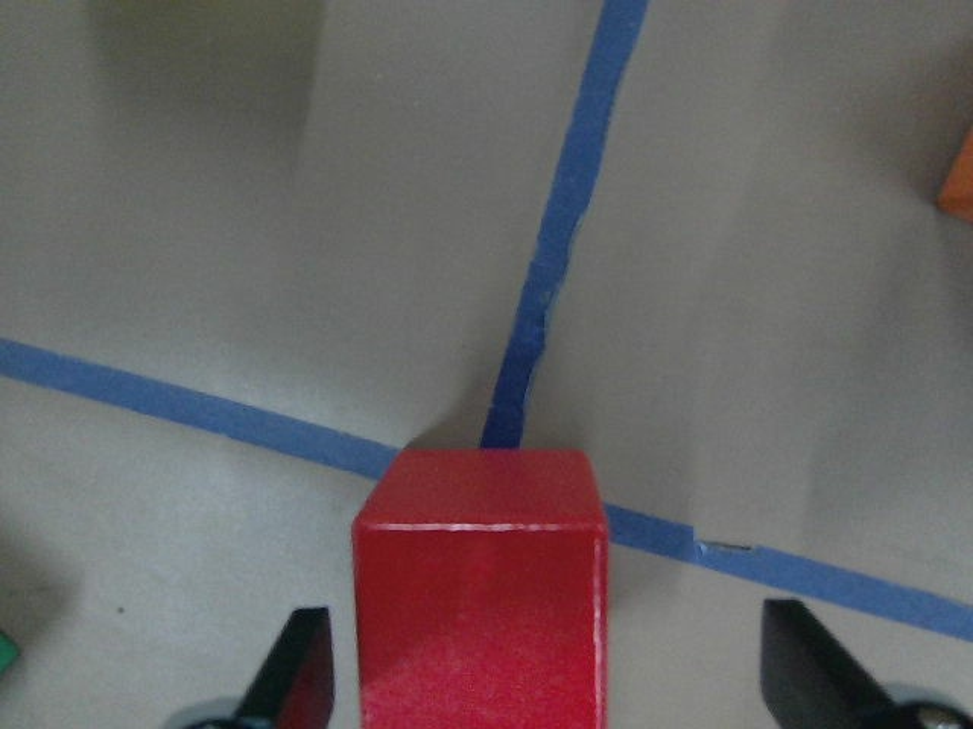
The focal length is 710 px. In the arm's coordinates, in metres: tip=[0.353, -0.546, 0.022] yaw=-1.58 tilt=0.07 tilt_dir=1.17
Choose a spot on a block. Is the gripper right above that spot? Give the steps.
Block: pixel (563, 684)
Where the gripper would land: (541, 618)
Error right in the picture ≈ 0.004 m
Error up in the picture ≈ -0.003 m
Picture right, in the arm's axes = (cos(yaw), sin(yaw)) = (cos(-1.58), sin(-1.58)) = (-0.009, -1.000)
Picture up, in the arm's axes = (-sin(yaw), cos(yaw)) = (1.000, -0.009)
Move = error right × picture right + error up × picture up = 0.004 × (-0.009, -1.000) + (-0.003) × (1.000, -0.009) = (-0.003, -0.004) m
New position = tip + move = (0.353, -0.546) + (-0.003, -0.004) = (0.350, -0.550) m
Distance to move = √((-0.003)² + (-0.004)²) = 0.005 m
Lined up (within 0.02 m)? 0.005 < 0.02, so yes
